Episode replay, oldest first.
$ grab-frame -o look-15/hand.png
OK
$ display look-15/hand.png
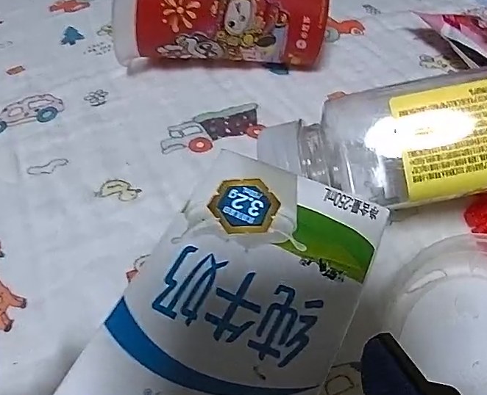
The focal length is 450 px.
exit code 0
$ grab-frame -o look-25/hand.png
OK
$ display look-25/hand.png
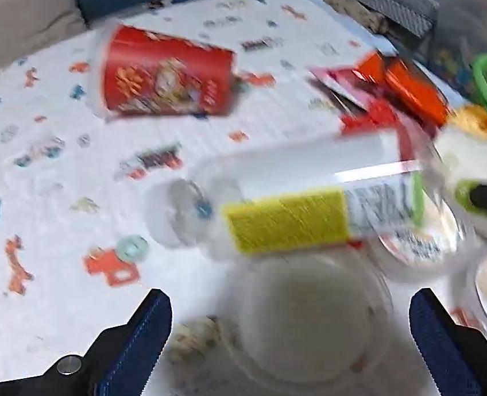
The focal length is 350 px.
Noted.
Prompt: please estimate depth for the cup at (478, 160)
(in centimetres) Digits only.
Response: 19.2

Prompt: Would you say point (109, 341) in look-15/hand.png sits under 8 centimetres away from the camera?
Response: no

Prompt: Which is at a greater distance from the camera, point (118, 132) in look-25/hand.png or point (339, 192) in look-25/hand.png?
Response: point (118, 132) in look-25/hand.png

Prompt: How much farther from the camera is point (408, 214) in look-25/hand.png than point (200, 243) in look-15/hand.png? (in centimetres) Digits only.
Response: 2.5

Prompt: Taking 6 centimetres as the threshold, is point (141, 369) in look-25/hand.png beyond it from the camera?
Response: yes

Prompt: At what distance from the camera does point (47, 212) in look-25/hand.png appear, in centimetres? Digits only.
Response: 24.6

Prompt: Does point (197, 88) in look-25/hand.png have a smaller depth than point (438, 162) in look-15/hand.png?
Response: no

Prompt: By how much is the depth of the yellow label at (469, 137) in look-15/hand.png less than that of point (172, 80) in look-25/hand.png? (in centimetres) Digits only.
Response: 12.4

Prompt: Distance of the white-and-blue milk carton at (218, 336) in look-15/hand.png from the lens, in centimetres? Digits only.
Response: 11.9

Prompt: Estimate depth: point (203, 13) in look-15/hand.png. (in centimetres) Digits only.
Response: 22.5

